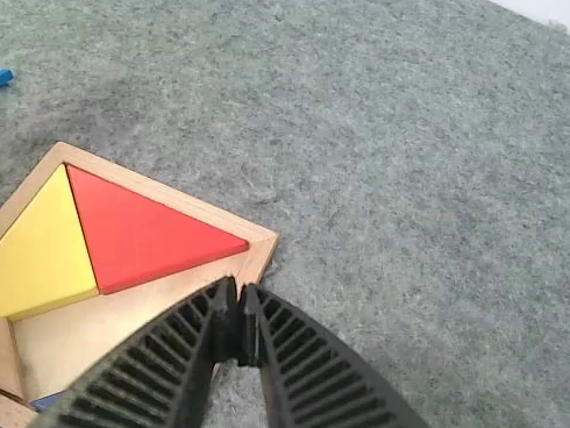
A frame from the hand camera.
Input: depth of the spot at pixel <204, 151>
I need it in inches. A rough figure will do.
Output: The camera is 11in from the spot at pixel <204, 151>.
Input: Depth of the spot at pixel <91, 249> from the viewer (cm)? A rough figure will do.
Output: 23cm from the camera.
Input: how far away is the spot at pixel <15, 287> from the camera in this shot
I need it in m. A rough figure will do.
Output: Looks like 0.22m.
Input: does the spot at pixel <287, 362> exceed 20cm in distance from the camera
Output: No
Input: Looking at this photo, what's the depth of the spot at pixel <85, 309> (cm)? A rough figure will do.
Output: It's 23cm away.
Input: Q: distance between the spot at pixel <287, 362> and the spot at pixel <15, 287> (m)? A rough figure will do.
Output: About 0.17m.
